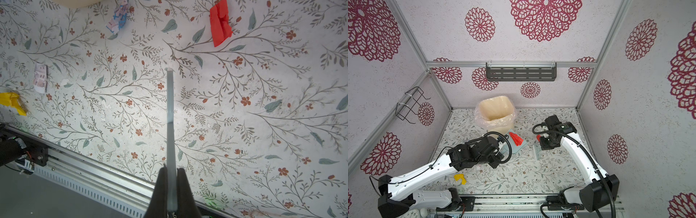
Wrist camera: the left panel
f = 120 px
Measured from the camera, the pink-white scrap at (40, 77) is 323 mm away.
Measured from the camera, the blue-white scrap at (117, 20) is 258 mm away.
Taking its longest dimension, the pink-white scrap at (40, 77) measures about 74 mm.
